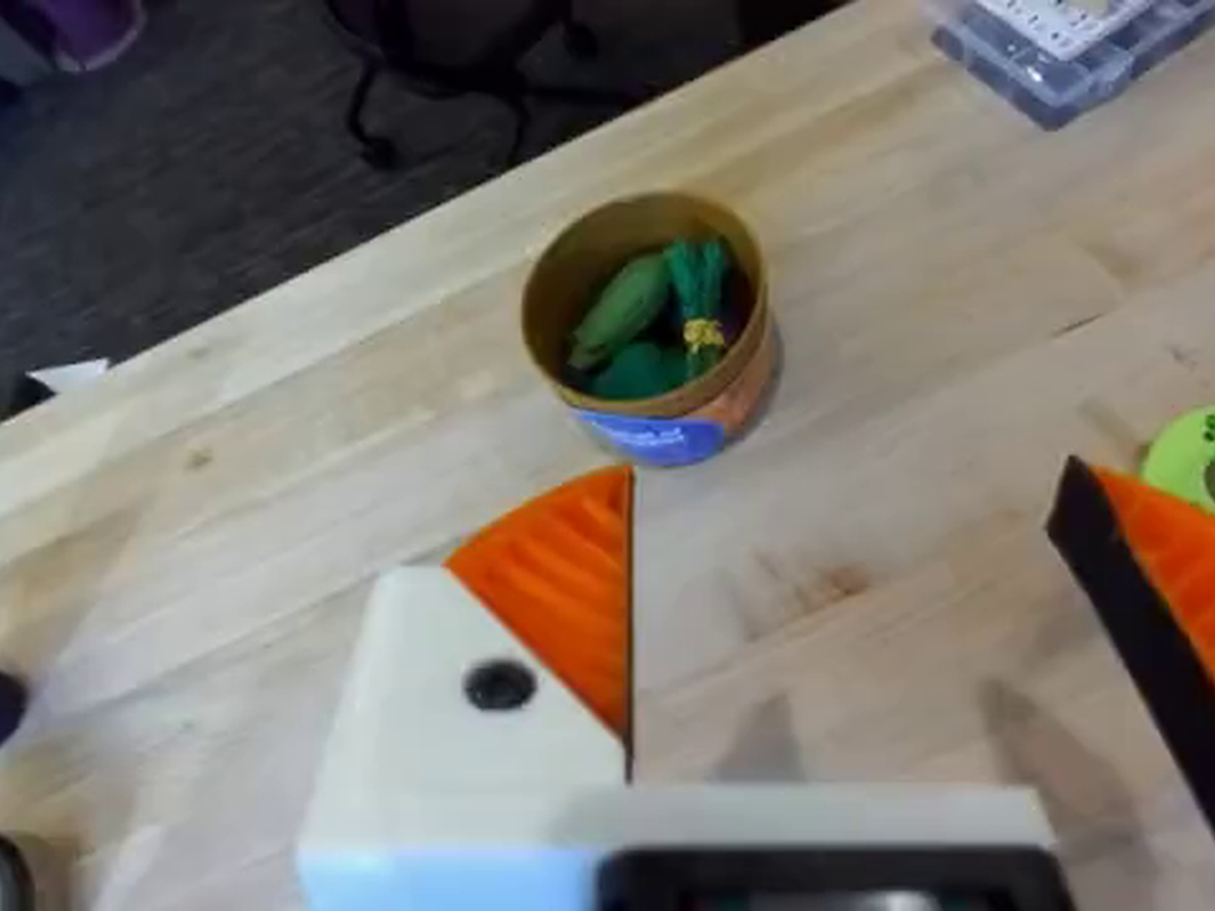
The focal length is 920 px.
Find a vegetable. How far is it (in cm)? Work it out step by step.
Pixel: (644, 299)
Edges: (567, 365), (667, 264)
Apparent size = sqrt((667 - 567)**2 + (365 - 264)**2) = 142 px
Real size ~ 8.3 cm
Depth = focal length * real size / apparent size = 920 * 8.3 / 142 = 53.8 cm
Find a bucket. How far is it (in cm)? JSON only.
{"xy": [661, 380], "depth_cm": 51.9}
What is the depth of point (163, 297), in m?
2.121
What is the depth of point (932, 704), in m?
0.463
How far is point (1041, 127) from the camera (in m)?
0.590
